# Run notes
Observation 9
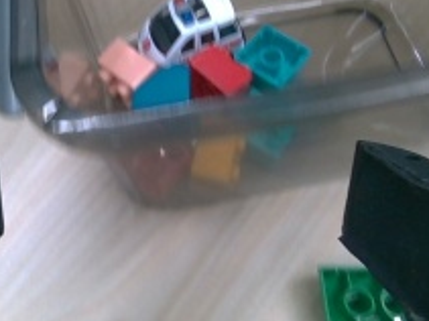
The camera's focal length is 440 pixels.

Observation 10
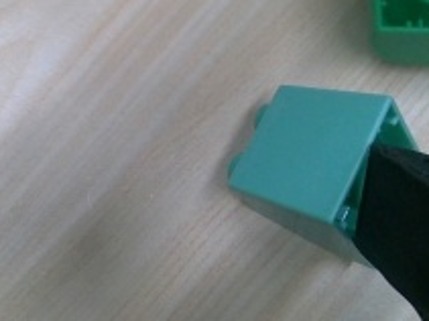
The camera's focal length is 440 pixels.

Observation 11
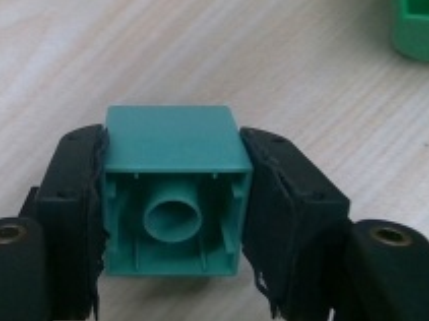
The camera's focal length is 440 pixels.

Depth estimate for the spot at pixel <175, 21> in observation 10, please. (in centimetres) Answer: Around 14 cm.
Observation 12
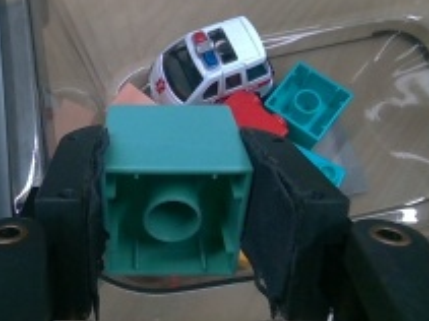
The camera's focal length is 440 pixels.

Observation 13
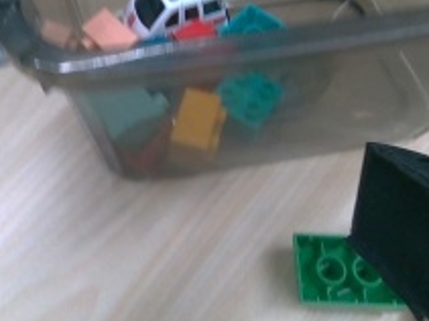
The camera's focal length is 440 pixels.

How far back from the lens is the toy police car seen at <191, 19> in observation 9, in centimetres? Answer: Around 25 cm.
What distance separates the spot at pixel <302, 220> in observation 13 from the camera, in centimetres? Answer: Around 25 cm.
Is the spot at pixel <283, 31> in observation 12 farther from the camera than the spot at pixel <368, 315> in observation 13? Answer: Yes.
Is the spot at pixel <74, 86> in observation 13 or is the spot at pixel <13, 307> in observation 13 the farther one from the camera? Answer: The spot at pixel <13, 307> in observation 13.
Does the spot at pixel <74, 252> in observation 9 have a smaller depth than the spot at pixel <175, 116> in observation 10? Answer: No.
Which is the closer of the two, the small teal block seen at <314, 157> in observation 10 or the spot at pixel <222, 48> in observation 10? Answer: The small teal block seen at <314, 157> in observation 10.
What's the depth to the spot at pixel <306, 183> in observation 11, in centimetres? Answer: Around 8 cm.
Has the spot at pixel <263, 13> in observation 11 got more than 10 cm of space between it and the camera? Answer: Yes.
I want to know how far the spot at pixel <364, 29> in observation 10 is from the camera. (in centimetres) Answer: Around 14 cm.
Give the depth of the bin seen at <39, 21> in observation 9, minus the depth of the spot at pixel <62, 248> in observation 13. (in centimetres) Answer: -8 cm.
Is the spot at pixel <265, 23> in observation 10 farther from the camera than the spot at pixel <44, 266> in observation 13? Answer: No.
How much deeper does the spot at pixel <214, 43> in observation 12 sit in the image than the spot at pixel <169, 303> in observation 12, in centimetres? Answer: Around 12 cm.
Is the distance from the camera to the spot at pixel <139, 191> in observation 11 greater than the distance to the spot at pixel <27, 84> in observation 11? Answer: No.
